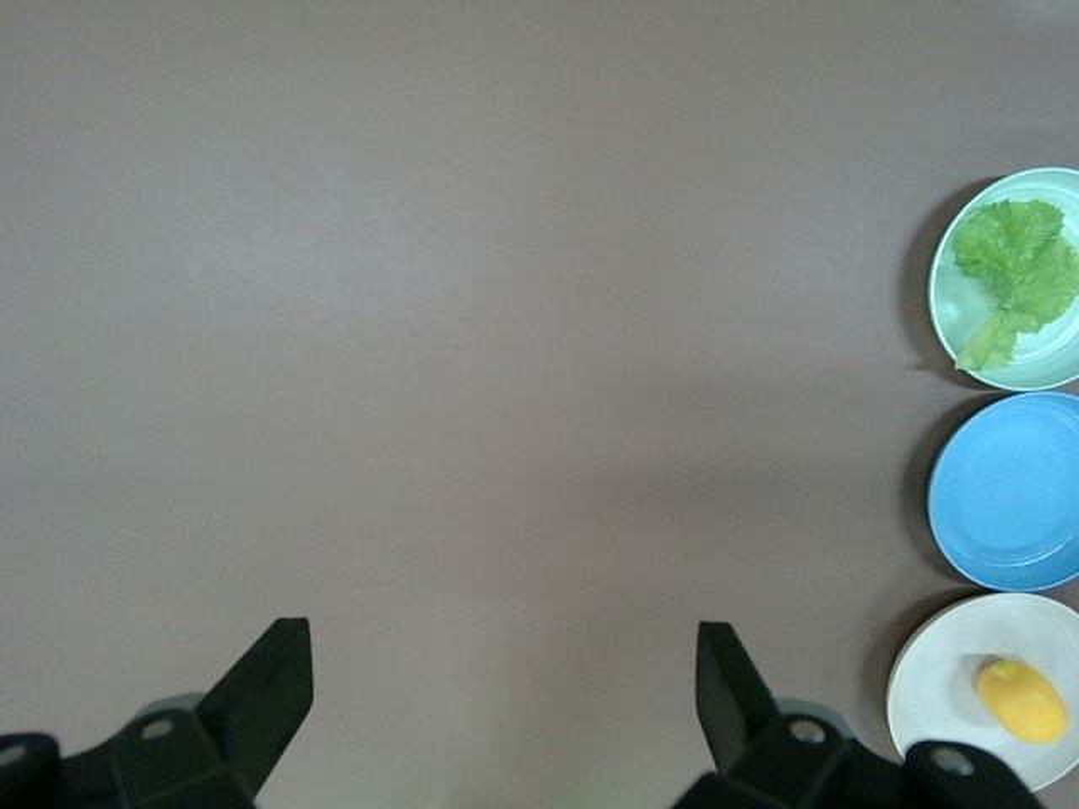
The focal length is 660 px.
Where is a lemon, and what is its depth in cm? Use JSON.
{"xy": [1022, 700], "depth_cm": 61.1}
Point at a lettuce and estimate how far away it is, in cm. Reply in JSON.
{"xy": [1014, 262], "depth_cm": 58.0}
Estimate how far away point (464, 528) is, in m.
0.630
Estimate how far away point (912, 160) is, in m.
0.590
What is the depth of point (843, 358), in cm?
61.6
